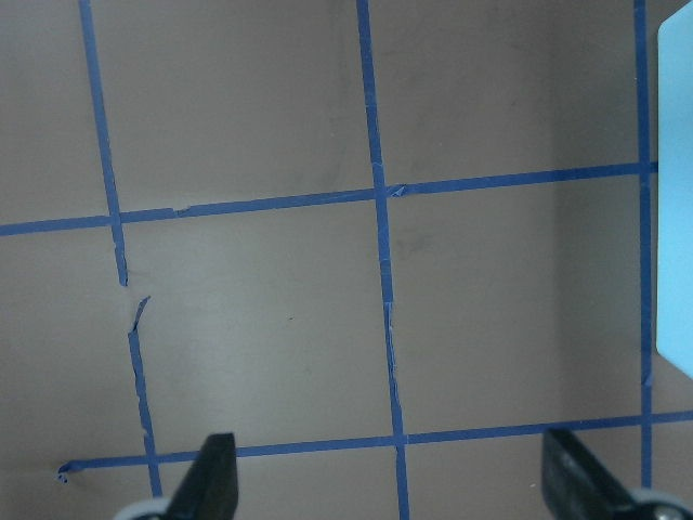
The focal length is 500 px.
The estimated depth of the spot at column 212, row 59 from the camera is eighteen inches.
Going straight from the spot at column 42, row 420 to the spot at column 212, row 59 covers fifteen inches.
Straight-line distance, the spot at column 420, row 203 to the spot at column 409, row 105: three inches.
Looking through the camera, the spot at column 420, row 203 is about eighteen inches away.
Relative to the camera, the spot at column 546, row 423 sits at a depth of nineteen inches.
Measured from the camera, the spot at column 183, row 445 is twenty inches away.
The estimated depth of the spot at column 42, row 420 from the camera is twenty inches.
